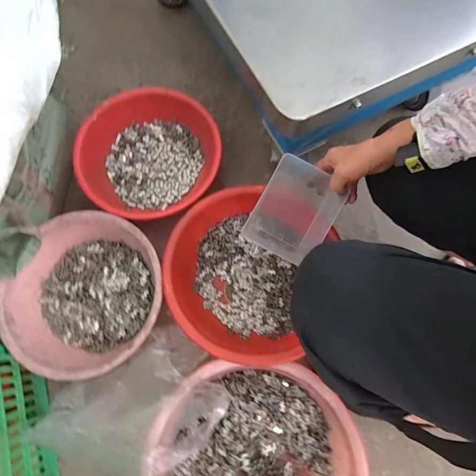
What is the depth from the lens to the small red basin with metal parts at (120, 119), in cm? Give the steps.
Edges: (72, 154), (222, 153)
Real span parallel to the image plane ≈ 33.3 cm
Apparent span = √((222 − 72)² + (154 − 153)²) = 150 px
Focal length ≈ 330 px
Depth = focal length × real span / apparent span = 330 × 33.3 / 150 = 73.3 cm
